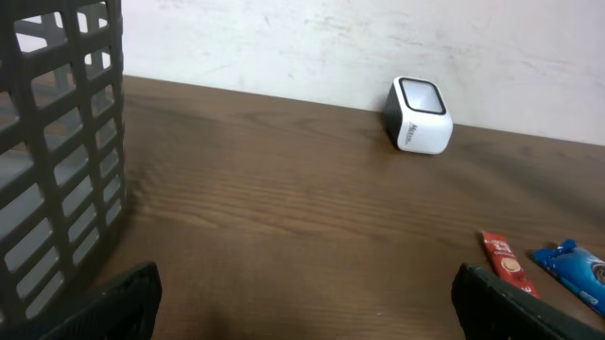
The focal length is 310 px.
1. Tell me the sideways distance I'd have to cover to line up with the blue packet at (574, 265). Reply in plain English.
For the fingers to line up with the blue packet at (574, 265), the hand should shift 0.277 m to the right.
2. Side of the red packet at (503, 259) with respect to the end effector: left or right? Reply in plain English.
Relative to the gripper, the red packet at (503, 259) is on the right.
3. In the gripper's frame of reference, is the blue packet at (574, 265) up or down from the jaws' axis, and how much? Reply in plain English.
The up/down offset of the blue packet at (574, 265) from the tool axis, in the end effector's frame, is 0.153 m down.
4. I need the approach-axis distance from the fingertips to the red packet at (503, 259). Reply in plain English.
The along-axis distance from the fingertips to the red packet at (503, 259) works out to 0.176 m.
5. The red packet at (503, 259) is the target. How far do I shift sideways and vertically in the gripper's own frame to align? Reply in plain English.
The in-plane displacement from the gripper axis to the red packet at (503, 259) amounts to 0.209 m to the right and 0.152 m down.
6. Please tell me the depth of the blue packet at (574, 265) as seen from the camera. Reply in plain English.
In camera coordinates, the blue packet at (574, 265) has a depth of 0.312 m.
